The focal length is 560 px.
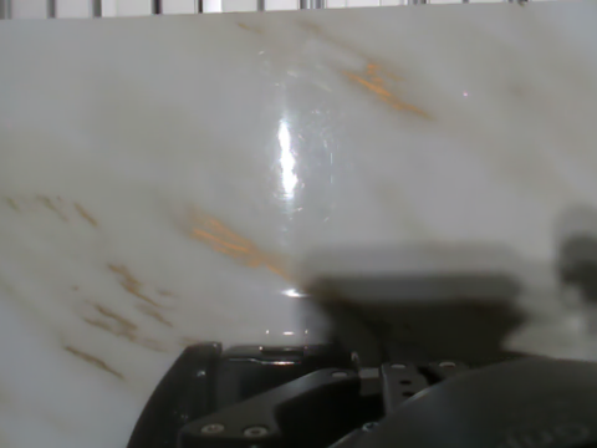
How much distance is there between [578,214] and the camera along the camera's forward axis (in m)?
0.25

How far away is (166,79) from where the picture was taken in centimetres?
24.9

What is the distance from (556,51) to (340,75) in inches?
3.76

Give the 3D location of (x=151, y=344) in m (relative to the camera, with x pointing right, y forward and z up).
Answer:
(-0.065, 0.249, -0.053)

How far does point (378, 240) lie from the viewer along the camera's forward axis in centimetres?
24.8

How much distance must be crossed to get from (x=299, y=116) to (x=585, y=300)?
5.90 inches

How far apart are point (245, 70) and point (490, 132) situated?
0.11 meters

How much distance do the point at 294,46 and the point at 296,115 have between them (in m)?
0.03

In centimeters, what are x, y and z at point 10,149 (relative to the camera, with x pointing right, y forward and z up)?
(-12.6, 24.9, 3.2)

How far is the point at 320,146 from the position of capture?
248 millimetres

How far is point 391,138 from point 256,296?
9.2 centimetres

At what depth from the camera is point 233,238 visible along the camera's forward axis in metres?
0.25

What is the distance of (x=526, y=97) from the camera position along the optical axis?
0.810 feet

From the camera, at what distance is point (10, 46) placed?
0.25 meters

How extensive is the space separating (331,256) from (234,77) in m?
0.09

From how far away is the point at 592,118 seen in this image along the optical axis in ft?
0.81

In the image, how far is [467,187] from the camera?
24.7 centimetres

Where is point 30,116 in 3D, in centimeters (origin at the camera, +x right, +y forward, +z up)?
(-11.7, 24.9, 4.7)
